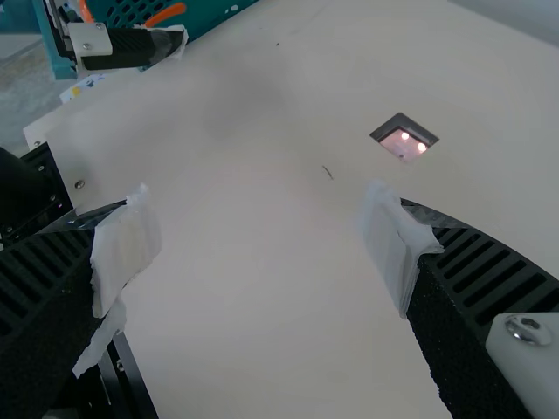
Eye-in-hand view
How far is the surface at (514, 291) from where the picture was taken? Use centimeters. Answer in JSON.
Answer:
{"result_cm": 7}
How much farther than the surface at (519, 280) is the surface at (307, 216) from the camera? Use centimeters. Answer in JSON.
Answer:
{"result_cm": 31}
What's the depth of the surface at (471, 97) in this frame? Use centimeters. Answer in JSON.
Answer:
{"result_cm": 40}
